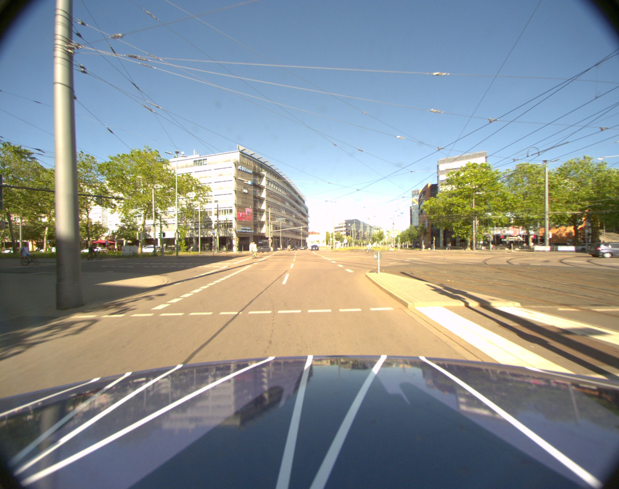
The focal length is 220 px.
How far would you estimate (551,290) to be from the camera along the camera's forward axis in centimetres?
724

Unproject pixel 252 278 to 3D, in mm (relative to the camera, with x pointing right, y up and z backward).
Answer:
(-2983, -1623, -11141)

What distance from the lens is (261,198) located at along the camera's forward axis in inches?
2399

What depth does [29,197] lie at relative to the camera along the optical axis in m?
28.1

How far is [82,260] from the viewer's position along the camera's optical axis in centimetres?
2398

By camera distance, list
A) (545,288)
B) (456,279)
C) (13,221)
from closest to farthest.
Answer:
(545,288)
(456,279)
(13,221)

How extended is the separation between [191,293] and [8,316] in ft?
13.6

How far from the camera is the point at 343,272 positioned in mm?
12724

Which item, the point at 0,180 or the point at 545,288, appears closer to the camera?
the point at 545,288

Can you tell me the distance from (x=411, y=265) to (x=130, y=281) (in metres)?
17.1

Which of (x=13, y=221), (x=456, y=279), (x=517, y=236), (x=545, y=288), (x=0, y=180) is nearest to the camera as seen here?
(x=545, y=288)

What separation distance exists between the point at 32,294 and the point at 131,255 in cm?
2648

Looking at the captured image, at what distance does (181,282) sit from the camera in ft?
35.1

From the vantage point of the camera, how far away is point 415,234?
72.2m

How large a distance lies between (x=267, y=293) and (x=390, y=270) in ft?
26.7

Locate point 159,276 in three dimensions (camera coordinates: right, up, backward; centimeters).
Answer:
(-888, -174, -1281)

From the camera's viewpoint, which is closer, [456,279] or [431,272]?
[456,279]

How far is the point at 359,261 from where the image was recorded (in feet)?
63.3

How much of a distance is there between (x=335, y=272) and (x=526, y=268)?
11434 millimetres

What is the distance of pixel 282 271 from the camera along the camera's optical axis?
13.6 metres

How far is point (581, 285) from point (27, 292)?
20537 millimetres

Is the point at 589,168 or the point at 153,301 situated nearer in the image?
the point at 153,301

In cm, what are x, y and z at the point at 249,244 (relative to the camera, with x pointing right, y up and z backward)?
(-1707, 74, -6065)
